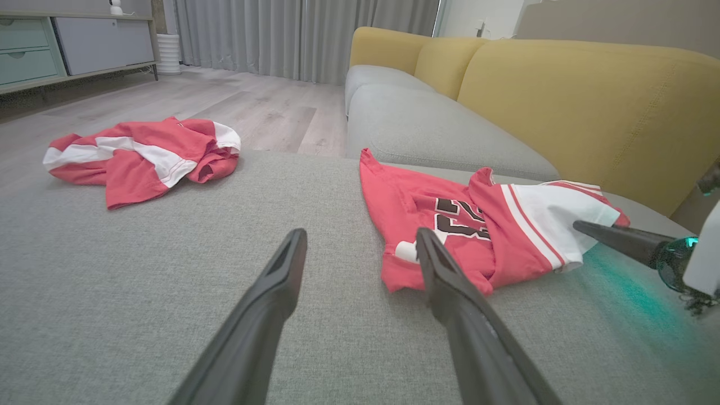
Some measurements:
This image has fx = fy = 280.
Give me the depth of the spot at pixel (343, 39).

3.23 metres

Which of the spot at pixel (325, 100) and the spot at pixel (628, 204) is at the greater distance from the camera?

the spot at pixel (325, 100)

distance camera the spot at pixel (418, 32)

3.23 metres

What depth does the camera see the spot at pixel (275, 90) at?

2.69 metres

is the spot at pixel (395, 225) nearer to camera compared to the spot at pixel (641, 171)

yes

